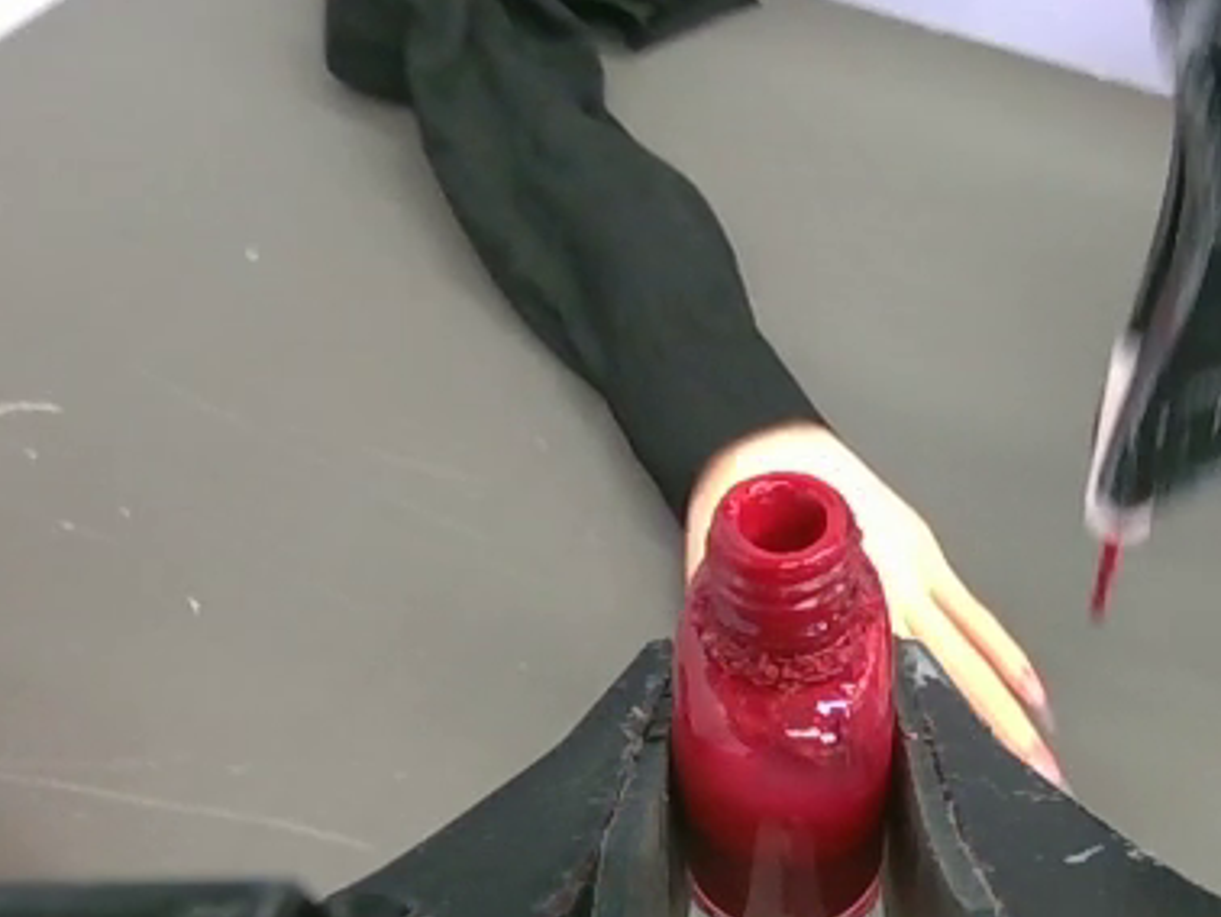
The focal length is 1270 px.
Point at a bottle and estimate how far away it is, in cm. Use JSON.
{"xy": [786, 715], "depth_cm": 10.2}
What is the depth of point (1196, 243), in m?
0.25
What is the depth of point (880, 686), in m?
0.11
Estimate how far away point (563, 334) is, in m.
0.52
